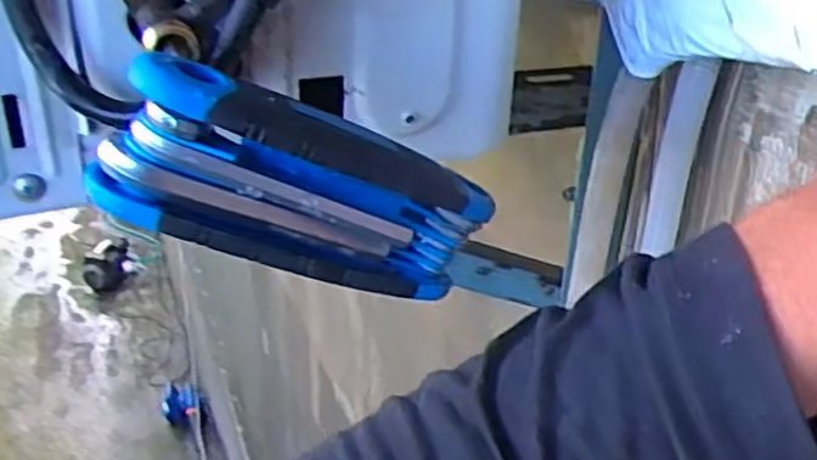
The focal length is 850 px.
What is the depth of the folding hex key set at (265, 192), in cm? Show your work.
Endpoints: (97, 149), (448, 283)
Physical size ≈ 10.3 cm
Size in pixels = √((448 - 97)² + (283 - 149)²) = 376 px
Distance from the camera = focal length · physical size / size in pixels = 850 · 10.3 / 376 = 23.3 cm
